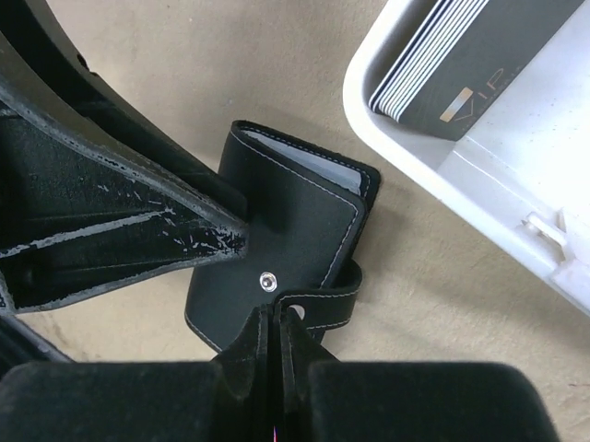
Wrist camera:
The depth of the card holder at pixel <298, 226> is 159 millimetres.
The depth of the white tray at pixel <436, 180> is 99 millimetres.
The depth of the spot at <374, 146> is 105 millimetres.
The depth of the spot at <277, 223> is 163 millimetres.
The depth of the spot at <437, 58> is 96 millimetres.
